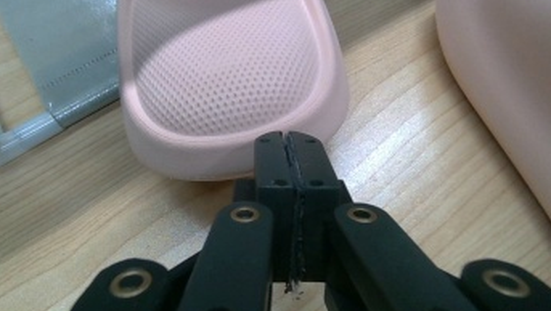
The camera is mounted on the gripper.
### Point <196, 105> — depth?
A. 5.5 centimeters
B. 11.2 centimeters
B

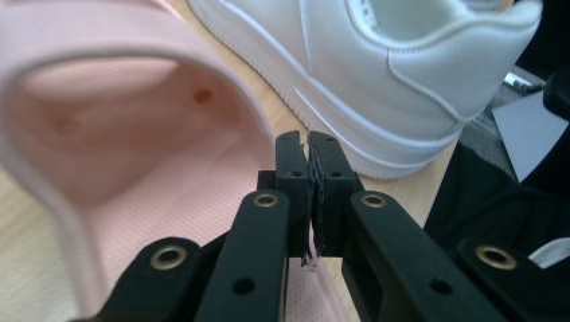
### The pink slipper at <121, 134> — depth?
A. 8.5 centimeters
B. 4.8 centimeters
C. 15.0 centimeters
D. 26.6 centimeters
C

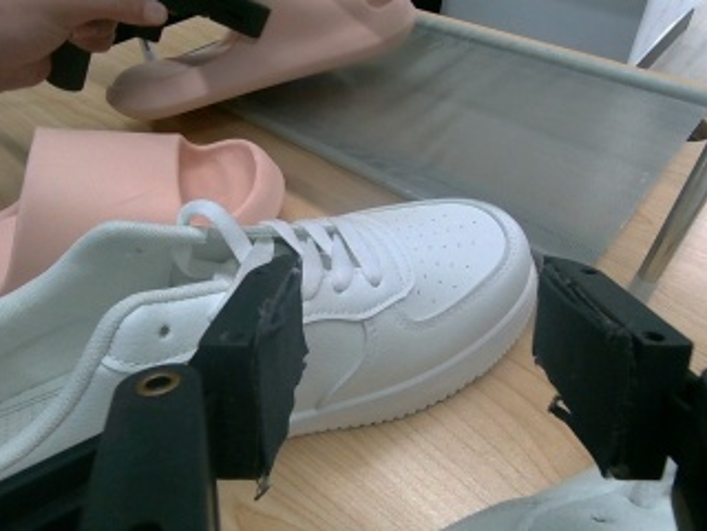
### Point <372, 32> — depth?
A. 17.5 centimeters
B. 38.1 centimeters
B

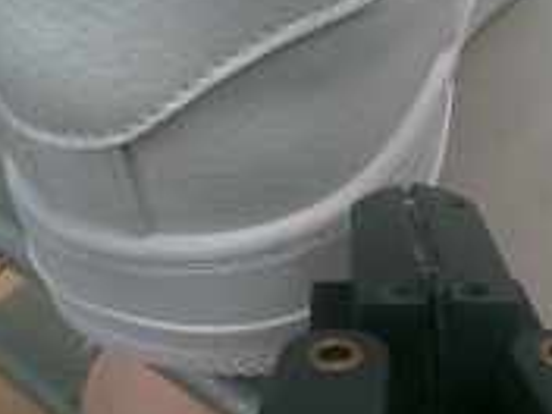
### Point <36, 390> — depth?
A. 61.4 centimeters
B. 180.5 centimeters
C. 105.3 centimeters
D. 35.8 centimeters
D

